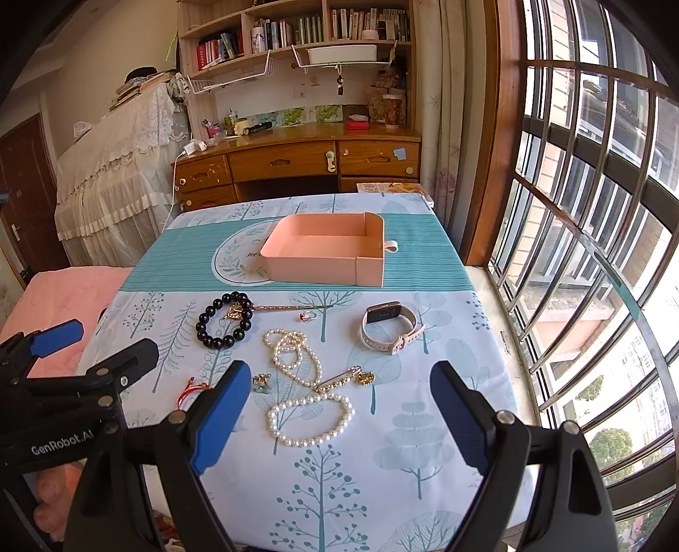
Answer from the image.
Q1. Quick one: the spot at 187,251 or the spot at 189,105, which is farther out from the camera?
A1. spot at 189,105

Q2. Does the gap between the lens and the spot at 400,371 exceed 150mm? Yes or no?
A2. yes

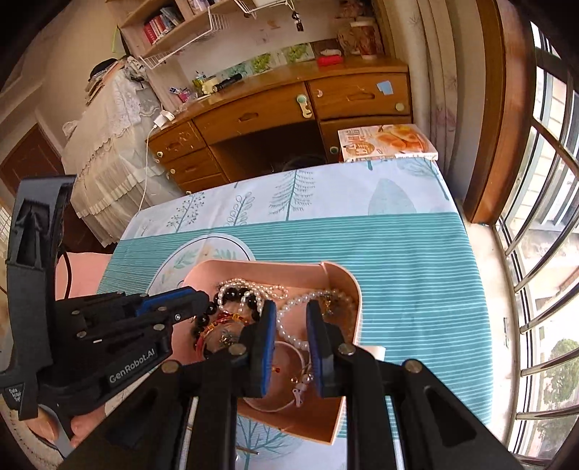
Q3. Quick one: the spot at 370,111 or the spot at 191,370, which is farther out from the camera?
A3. spot at 370,111

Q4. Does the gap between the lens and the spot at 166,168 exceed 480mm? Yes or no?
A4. yes

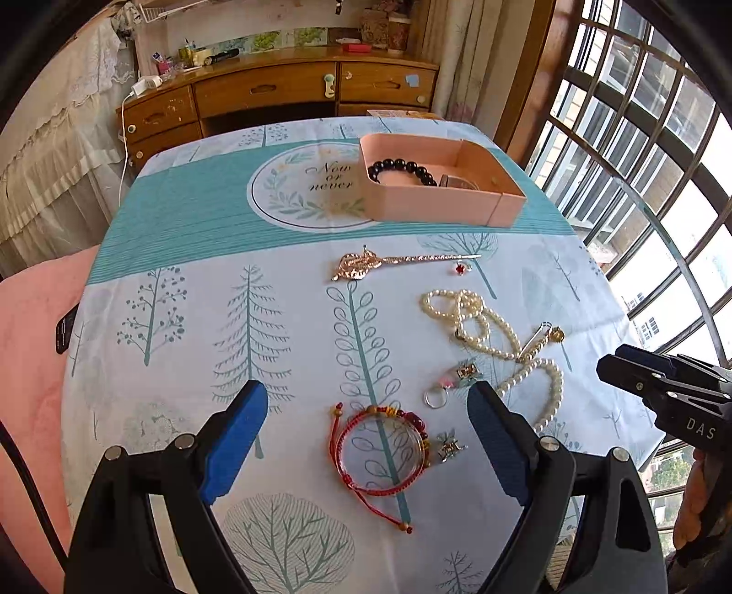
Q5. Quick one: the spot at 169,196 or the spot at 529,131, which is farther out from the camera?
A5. spot at 529,131

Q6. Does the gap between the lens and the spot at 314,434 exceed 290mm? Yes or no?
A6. no

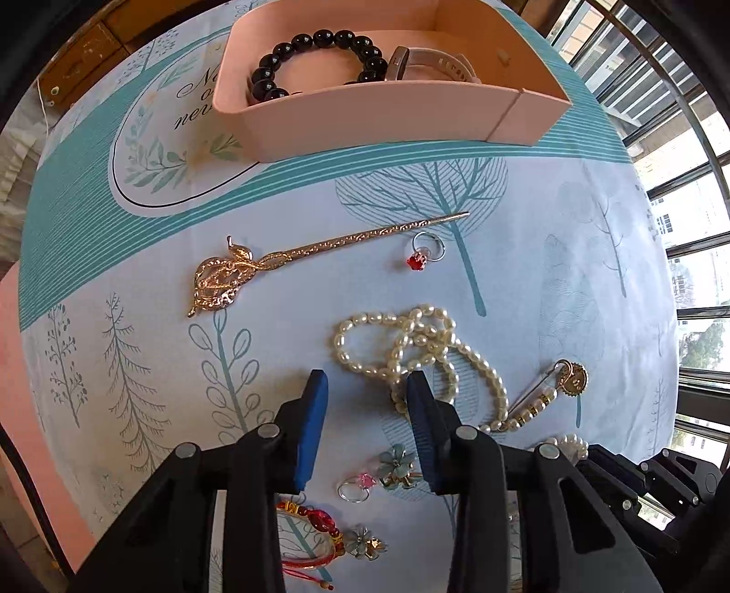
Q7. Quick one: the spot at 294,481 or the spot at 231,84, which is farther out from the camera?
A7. spot at 231,84

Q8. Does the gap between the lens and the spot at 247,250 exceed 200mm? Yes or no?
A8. no

